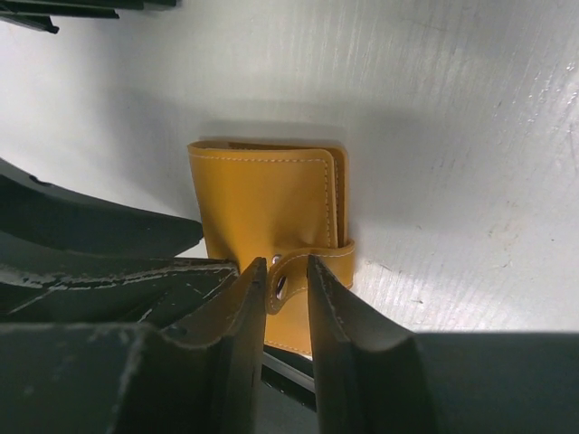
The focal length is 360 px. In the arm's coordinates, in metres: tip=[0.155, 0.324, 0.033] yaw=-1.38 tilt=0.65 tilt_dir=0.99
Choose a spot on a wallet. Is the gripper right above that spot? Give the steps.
Wallet: at (272, 201)
Where the gripper would land: (296, 252)
Error right in the picture ~ -0.013 m
Error up in the picture ~ 0.020 m
Picture right, in the arm's axes = (cos(yaw), sin(yaw)) = (cos(-1.38), sin(-1.38)) = (0.190, -0.982)
Picture up, in the arm's axes = (-sin(yaw), cos(yaw)) = (0.982, 0.190)
Move = error right * picture right + error up * picture up = -0.013 * (0.190, -0.982) + 0.020 * (0.982, 0.190) = (0.017, 0.017) m
Goal = tip + move = (0.155, 0.324) + (0.017, 0.017) = (0.172, 0.341) m
Length of the move = sqrt(0.017**2 + 0.017**2) = 0.024 m
Lined up (within 0.02 m)? 0.024 >= 0.02, so no
